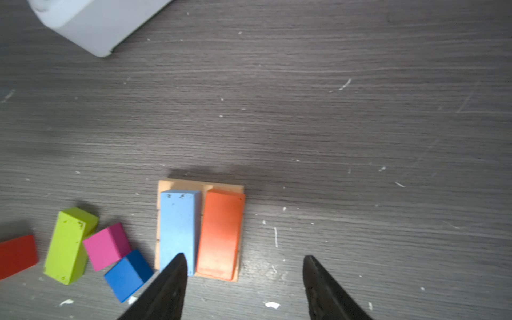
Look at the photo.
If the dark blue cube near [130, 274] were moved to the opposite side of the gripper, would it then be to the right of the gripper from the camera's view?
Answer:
Yes.
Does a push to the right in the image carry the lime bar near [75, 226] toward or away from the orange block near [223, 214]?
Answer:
Toward.
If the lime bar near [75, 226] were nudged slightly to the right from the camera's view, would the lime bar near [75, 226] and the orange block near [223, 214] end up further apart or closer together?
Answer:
Closer together.
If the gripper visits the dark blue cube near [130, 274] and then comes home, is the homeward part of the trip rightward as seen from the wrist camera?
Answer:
Yes.
